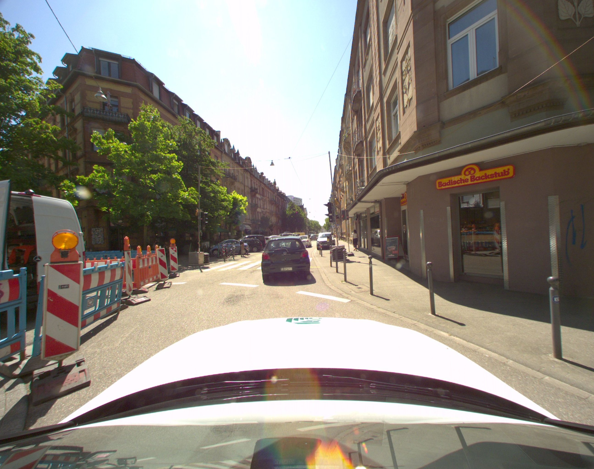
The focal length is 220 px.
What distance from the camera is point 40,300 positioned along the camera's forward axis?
2877 millimetres

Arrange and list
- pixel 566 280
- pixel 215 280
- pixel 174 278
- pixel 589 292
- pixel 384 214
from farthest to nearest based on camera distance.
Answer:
pixel 384 214 → pixel 174 278 → pixel 215 280 → pixel 566 280 → pixel 589 292

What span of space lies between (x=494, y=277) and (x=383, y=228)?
5.58 m

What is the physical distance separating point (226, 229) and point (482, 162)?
3175 centimetres

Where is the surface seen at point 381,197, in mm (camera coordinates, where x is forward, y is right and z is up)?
(10368, 3749, 1649)

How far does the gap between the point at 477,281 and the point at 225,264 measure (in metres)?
12.1

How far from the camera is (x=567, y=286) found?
4.81m

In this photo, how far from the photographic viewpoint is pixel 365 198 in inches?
413

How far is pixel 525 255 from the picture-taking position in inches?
193

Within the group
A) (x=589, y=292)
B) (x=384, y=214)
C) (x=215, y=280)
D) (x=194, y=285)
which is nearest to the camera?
(x=589, y=292)

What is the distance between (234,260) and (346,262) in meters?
8.70

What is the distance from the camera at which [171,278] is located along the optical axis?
31.9 ft

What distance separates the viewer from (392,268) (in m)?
8.23

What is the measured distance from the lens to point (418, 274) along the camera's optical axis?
22.0 feet

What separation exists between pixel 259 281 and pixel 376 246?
596 cm

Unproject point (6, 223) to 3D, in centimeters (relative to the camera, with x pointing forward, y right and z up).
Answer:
(379, -502, 17)

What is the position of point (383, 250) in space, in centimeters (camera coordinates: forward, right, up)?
(1011, 374, -77)

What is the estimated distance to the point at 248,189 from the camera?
52.9 m

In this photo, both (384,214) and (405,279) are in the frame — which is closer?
(405,279)

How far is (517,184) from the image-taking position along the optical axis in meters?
4.98

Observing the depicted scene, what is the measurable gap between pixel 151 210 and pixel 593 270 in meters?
18.2

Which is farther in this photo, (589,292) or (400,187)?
(400,187)
